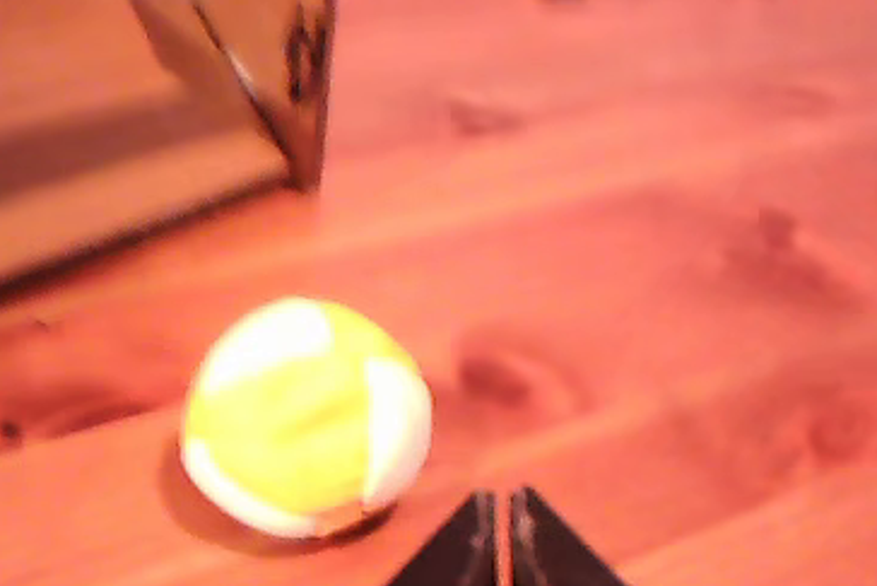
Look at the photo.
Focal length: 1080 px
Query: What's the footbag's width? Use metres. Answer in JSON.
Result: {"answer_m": 0.059}
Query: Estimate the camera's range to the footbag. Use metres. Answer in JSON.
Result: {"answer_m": 0.254}
